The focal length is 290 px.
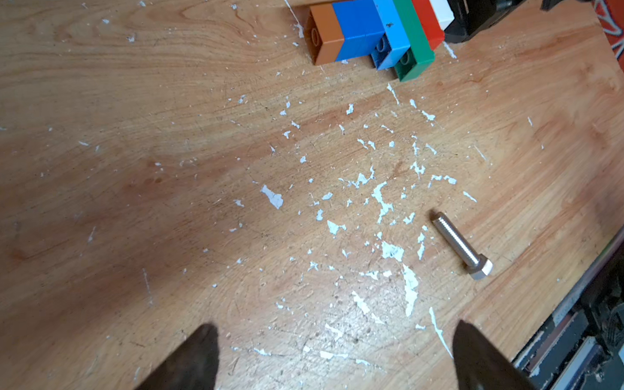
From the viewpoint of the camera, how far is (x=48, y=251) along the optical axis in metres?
0.18

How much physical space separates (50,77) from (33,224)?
8.4 cm

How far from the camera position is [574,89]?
0.38 metres

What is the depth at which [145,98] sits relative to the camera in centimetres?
20.2

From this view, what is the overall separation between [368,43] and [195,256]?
211 millimetres

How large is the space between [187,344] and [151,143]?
0.500ft

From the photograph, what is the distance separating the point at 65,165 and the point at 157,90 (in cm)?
6.9

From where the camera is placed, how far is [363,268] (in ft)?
0.78

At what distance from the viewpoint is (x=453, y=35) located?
284 millimetres

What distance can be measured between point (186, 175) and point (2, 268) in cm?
10.0

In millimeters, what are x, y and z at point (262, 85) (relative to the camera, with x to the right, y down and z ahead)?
(-39, -83, 230)

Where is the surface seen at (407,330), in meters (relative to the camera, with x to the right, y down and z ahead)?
(0.081, 0.105, 0.244)

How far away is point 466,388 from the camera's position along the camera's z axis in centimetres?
8.6

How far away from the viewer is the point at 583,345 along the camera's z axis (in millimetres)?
315

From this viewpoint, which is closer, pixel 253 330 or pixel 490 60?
pixel 253 330

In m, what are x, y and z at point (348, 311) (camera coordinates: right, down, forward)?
(0.029, 0.084, 0.229)

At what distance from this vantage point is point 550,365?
0.962 feet

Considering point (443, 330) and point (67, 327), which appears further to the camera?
point (443, 330)

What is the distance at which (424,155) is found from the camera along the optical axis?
275 millimetres

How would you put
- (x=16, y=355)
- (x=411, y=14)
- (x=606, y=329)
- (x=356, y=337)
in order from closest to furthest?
(x=16, y=355), (x=356, y=337), (x=411, y=14), (x=606, y=329)

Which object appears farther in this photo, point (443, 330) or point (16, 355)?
point (443, 330)

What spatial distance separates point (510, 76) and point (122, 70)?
0.41 meters

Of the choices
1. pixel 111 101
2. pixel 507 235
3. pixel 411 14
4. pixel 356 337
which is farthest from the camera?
pixel 507 235
